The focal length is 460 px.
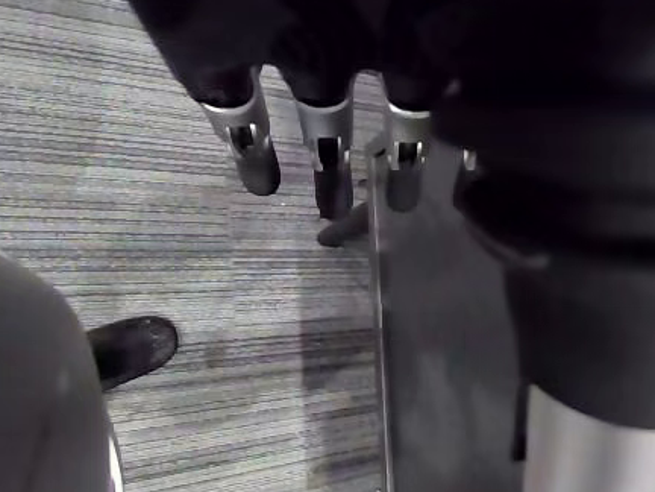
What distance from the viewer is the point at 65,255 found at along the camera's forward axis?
0.529 m

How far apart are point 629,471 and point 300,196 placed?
54.0cm

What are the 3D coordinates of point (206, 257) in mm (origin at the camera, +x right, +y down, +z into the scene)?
(-141, 14, 563)

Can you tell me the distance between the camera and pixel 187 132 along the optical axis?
56.9 centimetres

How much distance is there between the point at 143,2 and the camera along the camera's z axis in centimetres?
8.2

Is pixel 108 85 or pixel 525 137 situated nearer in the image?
pixel 525 137

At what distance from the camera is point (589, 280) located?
0.064 meters

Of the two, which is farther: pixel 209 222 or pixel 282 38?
pixel 209 222

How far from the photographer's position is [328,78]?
0.097 meters

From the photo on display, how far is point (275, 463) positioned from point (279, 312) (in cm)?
18.7

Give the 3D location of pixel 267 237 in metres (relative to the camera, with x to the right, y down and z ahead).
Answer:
(-0.073, -0.010, 0.587)

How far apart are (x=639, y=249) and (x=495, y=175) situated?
0.075 ft

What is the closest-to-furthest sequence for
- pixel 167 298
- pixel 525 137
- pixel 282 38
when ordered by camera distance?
pixel 525 137 < pixel 282 38 < pixel 167 298

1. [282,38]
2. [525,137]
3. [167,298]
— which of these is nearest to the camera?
[525,137]

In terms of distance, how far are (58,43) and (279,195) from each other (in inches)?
11.11

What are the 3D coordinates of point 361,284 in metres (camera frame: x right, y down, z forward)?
(0.048, 0.054, 0.625)

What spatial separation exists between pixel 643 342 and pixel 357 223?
0.502 m

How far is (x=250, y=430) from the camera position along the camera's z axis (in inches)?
22.10

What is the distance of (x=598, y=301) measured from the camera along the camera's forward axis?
0.215ft

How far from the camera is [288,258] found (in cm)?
59.4

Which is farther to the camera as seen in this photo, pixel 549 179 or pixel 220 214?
pixel 220 214

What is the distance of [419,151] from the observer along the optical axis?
0.465 ft

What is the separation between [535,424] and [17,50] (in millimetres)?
630
